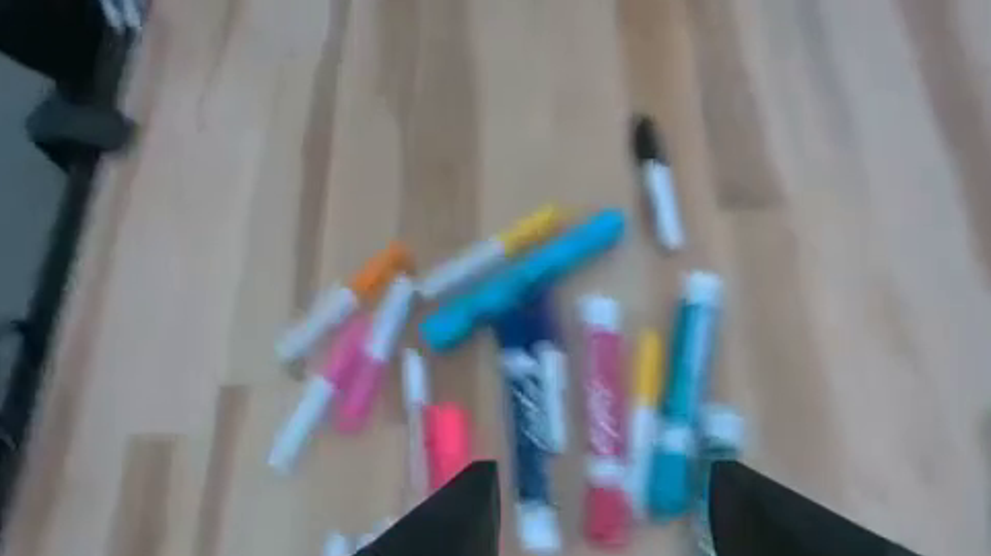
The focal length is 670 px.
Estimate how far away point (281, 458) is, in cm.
31.8
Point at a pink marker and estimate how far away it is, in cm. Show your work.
Location: (608, 507)
Edge pixels: (604, 297), (609, 546)
Apparent size = sqrt((609 - 604)^2 + (546 - 297)^2) = 249 px
True size: about 11.8 cm
Distance = focal length * true size / apparent size = 670 * 11.8 / 249 = 31.8 cm
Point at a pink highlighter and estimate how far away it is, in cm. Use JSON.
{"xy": [443, 417], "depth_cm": 31.5}
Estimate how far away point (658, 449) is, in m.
0.30
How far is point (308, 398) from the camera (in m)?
0.33
